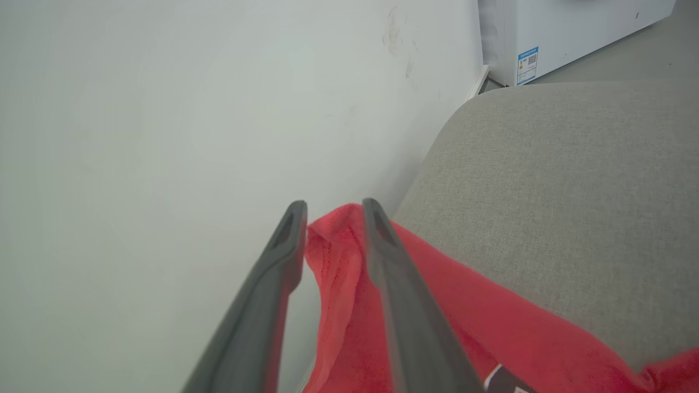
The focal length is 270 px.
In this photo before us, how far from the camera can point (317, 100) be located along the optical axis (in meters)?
0.374

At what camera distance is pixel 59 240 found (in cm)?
20.9

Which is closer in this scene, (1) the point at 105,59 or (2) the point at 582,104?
(1) the point at 105,59

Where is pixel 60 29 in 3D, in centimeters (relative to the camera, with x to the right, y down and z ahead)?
(-21.8, -12.1, 18.6)

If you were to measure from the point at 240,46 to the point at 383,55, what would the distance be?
25.7 cm

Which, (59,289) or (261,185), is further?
(261,185)

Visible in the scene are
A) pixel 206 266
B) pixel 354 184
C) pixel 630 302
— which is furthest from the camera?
pixel 354 184

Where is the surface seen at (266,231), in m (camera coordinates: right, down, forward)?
(-0.109, 0.057, 0.353)

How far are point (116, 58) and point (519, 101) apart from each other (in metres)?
0.516

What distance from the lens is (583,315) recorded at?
20.1 cm

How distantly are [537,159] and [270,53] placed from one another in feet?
1.152

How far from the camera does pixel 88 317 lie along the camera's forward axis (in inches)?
9.13

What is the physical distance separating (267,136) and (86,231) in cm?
19.5

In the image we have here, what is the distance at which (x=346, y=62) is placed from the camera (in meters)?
0.400

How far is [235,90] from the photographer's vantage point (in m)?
0.292

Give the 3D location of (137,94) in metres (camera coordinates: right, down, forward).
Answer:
(-0.187, -0.083, 0.230)

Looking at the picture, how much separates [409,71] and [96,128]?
0.485m

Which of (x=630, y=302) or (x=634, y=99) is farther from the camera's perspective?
(x=634, y=99)

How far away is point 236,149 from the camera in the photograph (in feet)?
1.001

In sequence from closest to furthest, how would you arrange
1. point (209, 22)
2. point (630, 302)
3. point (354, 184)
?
1. point (630, 302)
2. point (209, 22)
3. point (354, 184)

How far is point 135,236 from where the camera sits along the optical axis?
0.248m

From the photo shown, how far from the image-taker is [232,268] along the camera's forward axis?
1.078 feet

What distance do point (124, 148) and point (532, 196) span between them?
16.16 inches
